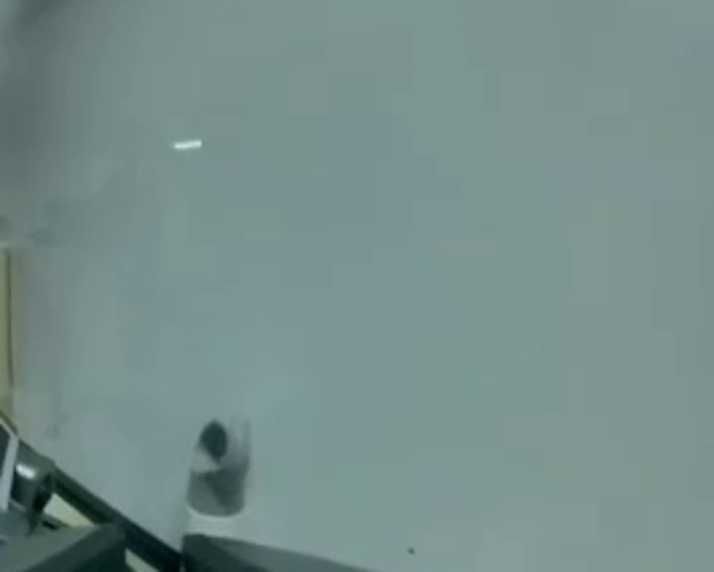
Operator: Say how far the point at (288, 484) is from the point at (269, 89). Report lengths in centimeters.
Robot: 17.5 cm.
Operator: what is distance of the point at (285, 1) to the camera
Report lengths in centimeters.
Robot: 16.3 cm.
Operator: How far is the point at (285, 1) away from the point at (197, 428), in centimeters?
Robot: 20.6 cm.
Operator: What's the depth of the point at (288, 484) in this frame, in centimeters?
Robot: 17.3 cm.
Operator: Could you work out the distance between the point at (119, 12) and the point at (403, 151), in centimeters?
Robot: 19.1 cm.
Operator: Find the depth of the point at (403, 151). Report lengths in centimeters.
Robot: 15.4 cm.
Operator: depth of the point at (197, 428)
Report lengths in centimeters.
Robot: 18.5 cm.
